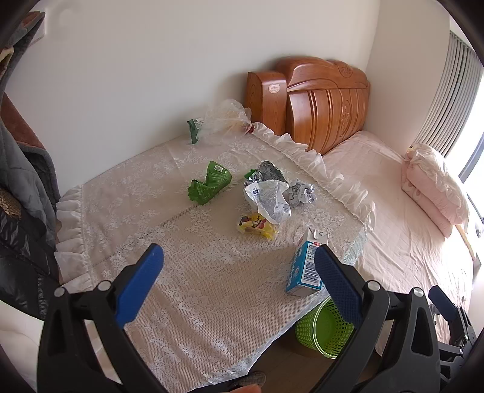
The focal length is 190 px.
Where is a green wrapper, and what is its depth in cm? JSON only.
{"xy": [210, 183], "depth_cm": 40.6}
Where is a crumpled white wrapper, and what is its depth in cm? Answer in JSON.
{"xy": [269, 199], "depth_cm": 34.9}
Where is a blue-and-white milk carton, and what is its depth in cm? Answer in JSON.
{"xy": [307, 266], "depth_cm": 25.9}
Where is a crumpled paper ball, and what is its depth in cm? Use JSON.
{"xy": [301, 192], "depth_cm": 38.1}
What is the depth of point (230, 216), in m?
0.390
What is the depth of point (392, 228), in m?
0.762
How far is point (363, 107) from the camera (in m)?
1.188
